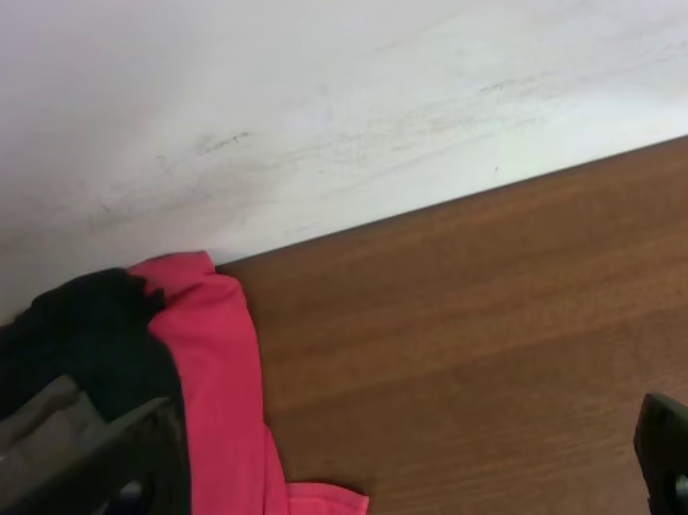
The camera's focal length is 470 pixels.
To bring the tool in line with the fabric at (202, 325), nudge it left.
The axial distance from the jaws to the fabric at (202, 325) is 28.3cm.
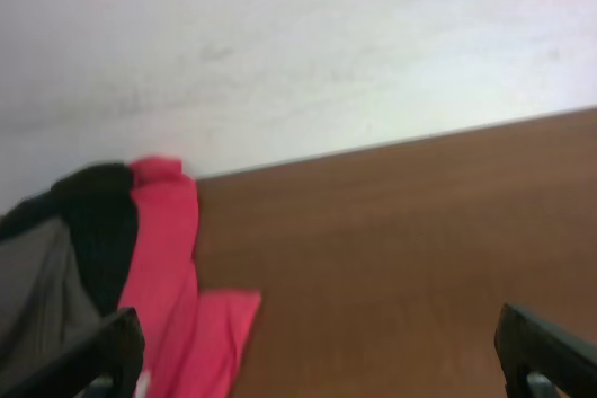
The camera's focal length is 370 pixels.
To bring the tool in line with the fabric at (26, 306), nudge it left.
The axial distance from the jaws to the fabric at (26, 306) is 19.7cm.
